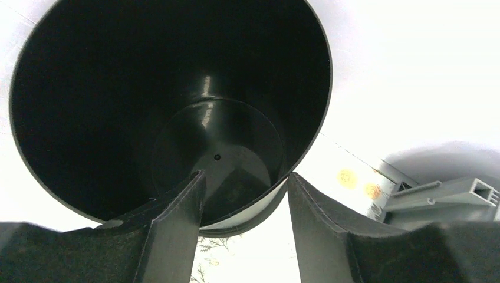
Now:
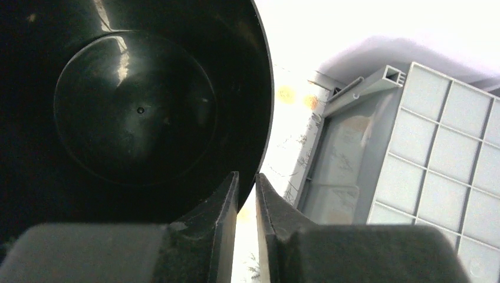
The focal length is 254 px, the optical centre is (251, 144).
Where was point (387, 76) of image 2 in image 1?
[475, 190]
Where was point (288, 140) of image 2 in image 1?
hidden
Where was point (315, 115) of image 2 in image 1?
[375, 206]
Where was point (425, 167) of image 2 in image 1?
out of view
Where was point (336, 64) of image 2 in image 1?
[407, 159]
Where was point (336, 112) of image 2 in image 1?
[402, 210]
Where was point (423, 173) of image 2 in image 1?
out of view
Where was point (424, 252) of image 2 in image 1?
on the gripper
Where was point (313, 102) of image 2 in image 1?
[375, 192]
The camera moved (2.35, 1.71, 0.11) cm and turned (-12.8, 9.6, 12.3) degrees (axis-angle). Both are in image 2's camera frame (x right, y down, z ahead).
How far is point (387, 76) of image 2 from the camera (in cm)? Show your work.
Same point in image 1: (475, 190)
Lens distortion: small
Corrected for the turn = (475, 190) rotated by (12.8, -9.6, -12.3) degrees = (408, 92)
Disparity in x = 408 − 387 = 21 px
Pixels from centre = 408 − 251 = 157 px
Depth = (focal length × move right − pixels from centre × move ahead) ÷ disparity = (254 × 2.35 − 157 × 0.11) ÷ 21 = (596.9 − 17.27) ÷ 21 = 579.63 ÷ 21 = 27.6 cm
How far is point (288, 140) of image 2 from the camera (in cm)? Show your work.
Same point in image 1: hidden, so can't triangulate
Depth ≈ 40.7 cm
